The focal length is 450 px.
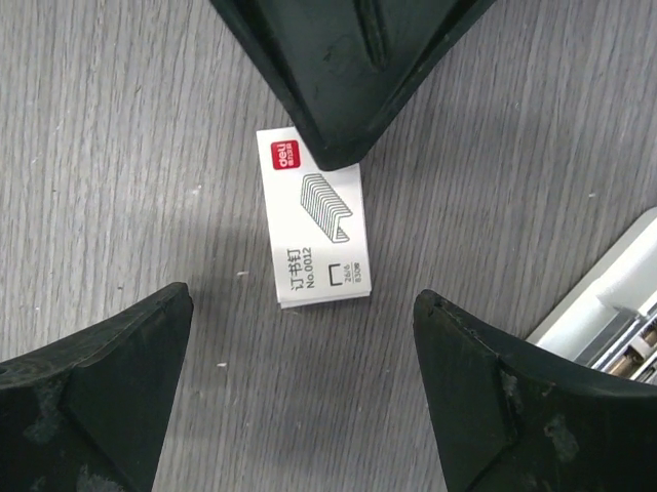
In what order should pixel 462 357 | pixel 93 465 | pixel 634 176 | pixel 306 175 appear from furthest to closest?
pixel 634 176
pixel 306 175
pixel 462 357
pixel 93 465

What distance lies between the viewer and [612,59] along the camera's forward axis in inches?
6.17

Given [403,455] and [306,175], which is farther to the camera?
[403,455]

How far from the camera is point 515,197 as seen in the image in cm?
16.0

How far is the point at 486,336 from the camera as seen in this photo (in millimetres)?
101

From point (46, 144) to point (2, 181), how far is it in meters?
0.020

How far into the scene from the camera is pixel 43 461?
0.217 ft

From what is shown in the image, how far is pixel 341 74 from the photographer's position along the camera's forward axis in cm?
10.1

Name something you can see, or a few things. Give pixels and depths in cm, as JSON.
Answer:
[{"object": "opened white stapler", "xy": [635, 309], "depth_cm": 14.3}]

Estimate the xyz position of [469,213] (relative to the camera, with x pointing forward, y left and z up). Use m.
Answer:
(0.160, -0.050, 0.011)

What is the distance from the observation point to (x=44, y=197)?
0.477ft

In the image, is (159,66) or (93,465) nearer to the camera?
(93,465)

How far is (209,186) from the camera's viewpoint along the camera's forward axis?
15.0 cm

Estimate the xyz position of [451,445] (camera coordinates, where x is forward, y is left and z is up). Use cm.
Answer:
(11.0, -3.0, -4.9)

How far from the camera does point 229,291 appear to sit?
0.510 ft

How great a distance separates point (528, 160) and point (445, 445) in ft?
0.331

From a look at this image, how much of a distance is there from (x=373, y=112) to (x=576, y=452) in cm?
8.2

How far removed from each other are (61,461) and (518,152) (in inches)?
6.18
